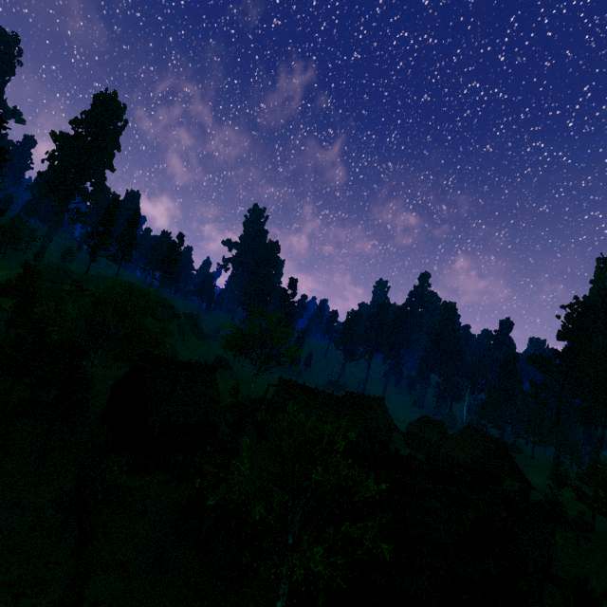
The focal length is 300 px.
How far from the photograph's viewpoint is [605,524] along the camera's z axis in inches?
1699

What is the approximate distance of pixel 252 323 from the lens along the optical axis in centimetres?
4781

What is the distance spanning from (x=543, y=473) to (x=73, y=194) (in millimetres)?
117897

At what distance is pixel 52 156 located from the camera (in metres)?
69.2

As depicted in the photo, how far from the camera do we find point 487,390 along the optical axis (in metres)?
78.9

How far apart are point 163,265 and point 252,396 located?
131 feet

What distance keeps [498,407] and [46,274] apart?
9929cm

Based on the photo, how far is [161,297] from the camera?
7006 cm

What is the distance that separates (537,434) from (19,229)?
11422 cm

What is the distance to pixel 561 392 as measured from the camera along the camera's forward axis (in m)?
62.6

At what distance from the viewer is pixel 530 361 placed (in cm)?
6675

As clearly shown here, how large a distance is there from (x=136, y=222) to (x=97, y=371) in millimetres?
38704

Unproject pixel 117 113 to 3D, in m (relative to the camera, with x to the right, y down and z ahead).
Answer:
(-44.52, -45.43, 72.50)

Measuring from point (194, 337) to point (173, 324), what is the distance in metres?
9.36

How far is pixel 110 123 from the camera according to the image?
71750mm

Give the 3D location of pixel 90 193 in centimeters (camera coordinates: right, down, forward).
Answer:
(-5064, -2606, 7219)

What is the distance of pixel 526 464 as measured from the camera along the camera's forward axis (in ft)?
212

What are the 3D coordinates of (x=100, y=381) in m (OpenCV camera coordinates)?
(-27.86, 10.72, 41.56)
